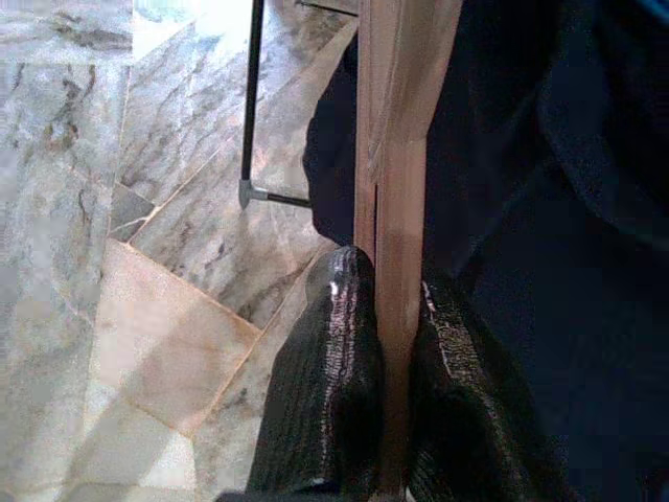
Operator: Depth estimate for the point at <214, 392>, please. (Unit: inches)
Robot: 28.0 inches.
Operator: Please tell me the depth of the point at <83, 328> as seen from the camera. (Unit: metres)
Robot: 0.717 metres.
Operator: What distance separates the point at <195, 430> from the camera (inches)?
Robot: 26.8 inches.
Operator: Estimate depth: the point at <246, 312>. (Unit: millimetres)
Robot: 777 millimetres.
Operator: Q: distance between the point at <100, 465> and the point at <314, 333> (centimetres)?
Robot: 74.4 centimetres.
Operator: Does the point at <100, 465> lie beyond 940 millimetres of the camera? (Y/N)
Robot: N.
